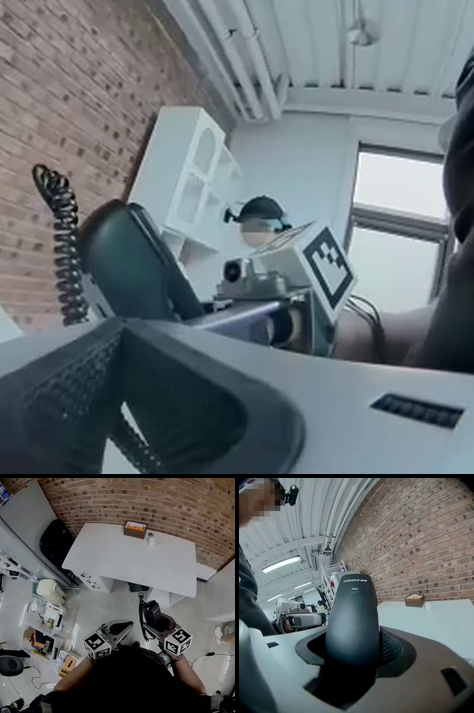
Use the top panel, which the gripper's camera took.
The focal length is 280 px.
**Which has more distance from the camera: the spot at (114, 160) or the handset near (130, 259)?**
It would be the spot at (114, 160).

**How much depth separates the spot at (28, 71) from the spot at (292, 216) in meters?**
Estimated 1.76 meters.

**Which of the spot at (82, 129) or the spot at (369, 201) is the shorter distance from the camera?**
The spot at (82, 129) is nearer.

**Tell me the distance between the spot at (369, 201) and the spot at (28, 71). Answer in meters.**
2.71 meters or so.

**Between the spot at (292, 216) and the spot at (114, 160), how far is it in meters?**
I get 1.60 meters.

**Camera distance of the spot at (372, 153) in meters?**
2.68 meters.

